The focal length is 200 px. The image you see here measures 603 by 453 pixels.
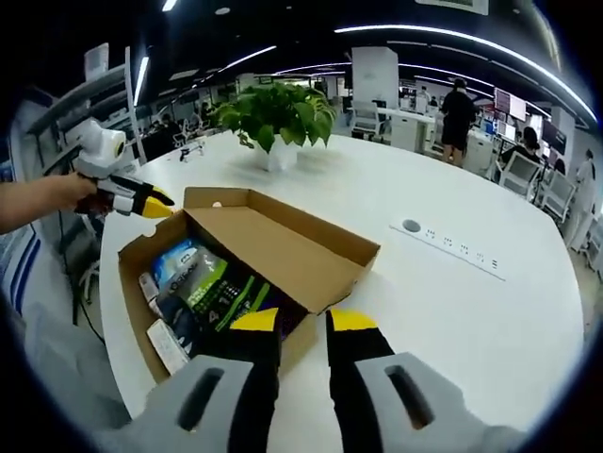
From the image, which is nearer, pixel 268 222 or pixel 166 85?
pixel 268 222

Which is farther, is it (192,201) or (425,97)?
(425,97)

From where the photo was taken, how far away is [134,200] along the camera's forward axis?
0.665ft

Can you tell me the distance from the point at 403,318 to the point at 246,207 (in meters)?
0.370

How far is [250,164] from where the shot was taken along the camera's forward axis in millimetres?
713

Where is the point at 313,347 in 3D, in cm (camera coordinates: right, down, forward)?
(1.3, 14.9, 20.4)

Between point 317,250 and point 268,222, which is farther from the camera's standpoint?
point 268,222

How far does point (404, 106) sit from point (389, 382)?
5.693 metres

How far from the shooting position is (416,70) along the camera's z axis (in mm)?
3713

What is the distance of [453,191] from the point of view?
0.481 m

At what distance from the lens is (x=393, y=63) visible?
3477 mm

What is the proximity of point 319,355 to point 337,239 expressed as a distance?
0.173 m

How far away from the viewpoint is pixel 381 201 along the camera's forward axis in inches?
17.78

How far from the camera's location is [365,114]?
9.019 feet

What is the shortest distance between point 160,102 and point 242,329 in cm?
721.8

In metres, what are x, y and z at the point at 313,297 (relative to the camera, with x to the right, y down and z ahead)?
(0.010, 0.069, 0.175)

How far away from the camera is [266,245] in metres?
0.262

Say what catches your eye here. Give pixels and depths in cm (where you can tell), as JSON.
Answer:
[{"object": "brown cardboard shoe box", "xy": [133, 293]}, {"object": "flat power strip", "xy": [457, 243], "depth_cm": 31.1}, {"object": "potted green plant", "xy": [278, 113], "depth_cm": 48.9}, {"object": "table", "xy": [453, 321], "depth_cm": 19.5}]
